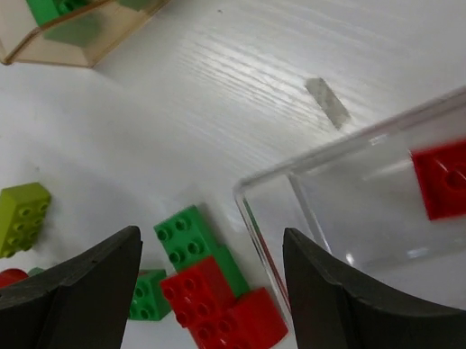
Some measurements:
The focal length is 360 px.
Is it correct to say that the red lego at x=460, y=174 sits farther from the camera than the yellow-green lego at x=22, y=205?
no

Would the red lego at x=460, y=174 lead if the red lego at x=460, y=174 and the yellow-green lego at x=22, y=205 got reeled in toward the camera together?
yes

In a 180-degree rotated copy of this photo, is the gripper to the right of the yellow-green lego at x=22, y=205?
no

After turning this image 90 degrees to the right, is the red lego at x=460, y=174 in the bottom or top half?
bottom

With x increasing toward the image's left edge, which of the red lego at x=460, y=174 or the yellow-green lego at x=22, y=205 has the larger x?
the yellow-green lego

